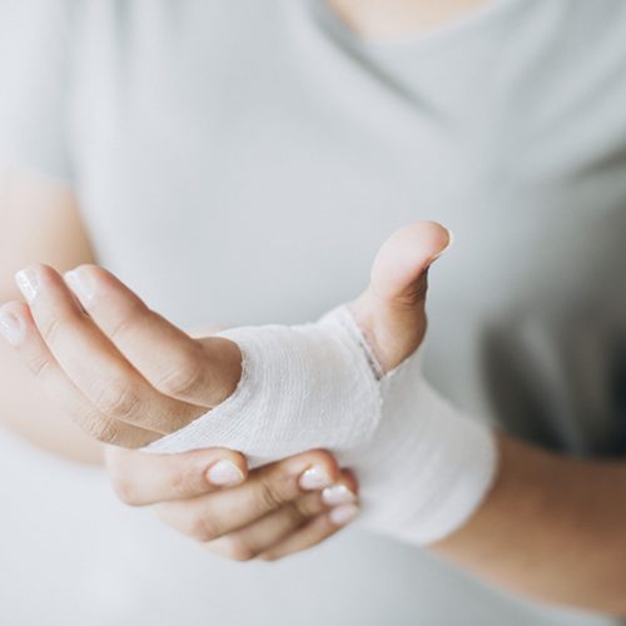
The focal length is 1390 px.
Depth reading at the white bandage wrap at [353, 425]? (Unit: inches) Reply in plain English. The white bandage wrap at [353, 425] is at a depth of 18.7 in.
